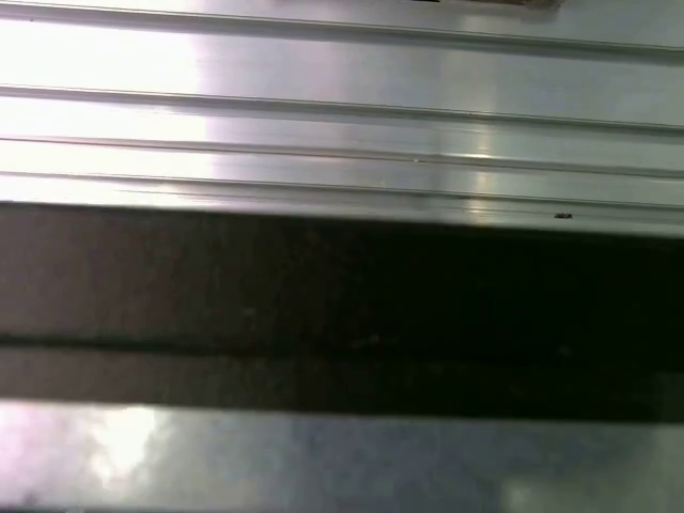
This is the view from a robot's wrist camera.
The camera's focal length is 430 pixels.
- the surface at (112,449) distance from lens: 0.17m
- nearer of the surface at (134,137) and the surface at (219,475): the surface at (219,475)
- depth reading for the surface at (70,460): 0.17m
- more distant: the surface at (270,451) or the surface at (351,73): the surface at (351,73)
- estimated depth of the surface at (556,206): 0.21m
